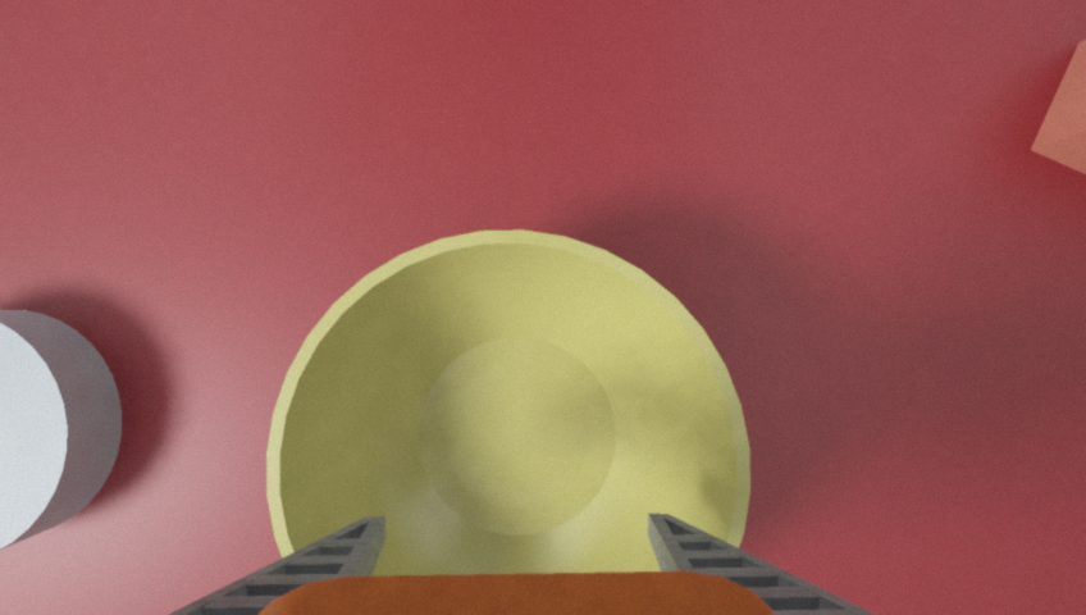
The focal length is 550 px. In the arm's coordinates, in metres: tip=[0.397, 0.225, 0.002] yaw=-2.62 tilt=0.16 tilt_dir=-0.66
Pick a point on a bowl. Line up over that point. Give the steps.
Bowl: at (507, 414)
Where the gripper would land: (526, 476)
Error right in the image: about -0.006 m
Error up in the image: about 0.018 m
Image right, in the arm's axes = (cos(yaw), sin(yaw)) = (cos(-2.62), sin(-2.62)) = (-0.867, -0.498)
Image up, in the arm's axes = (-sin(yaw), cos(yaw)) = (0.498, -0.867)
Move = error right * image right + error up * image up = -0.006 * (-0.867, -0.498) + 0.018 * (0.498, -0.867) = (0.014, -0.013) m
New position = tip + move = (0.397, 0.225) + (0.014, -0.013) = (0.411, 0.212) m
Distance to move = sqrt(0.014^2 + (-0.013)^2) = 0.019 m
Lined up before the move (within 0.02 m)? 0.019 < 0.02, so yes
